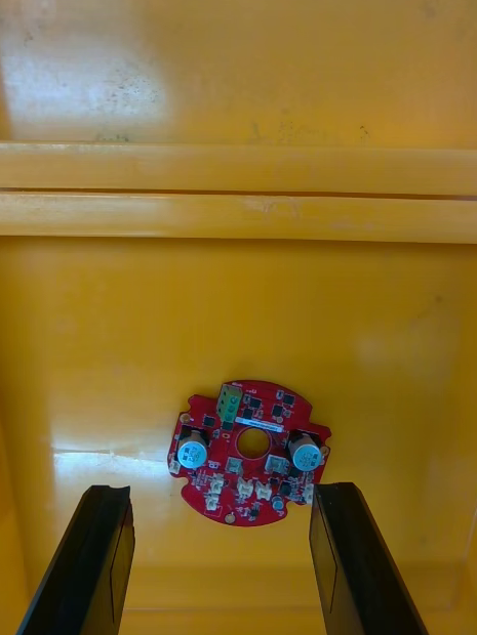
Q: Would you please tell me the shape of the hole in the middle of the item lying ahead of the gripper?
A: The hole is round.
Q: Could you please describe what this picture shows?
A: A red circuit board with various electronic components lies on a glossy yellow-orange surface, with two dark gripper fingers reaching in from the bottom of the view.
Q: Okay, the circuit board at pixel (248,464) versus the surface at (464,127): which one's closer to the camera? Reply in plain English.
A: That would be the surface at (464,127).
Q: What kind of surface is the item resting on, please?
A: A glossy yellow-orange surface
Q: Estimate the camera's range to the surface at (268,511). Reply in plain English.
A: The surface at (268,511) sits about 24.2 centimetres away.
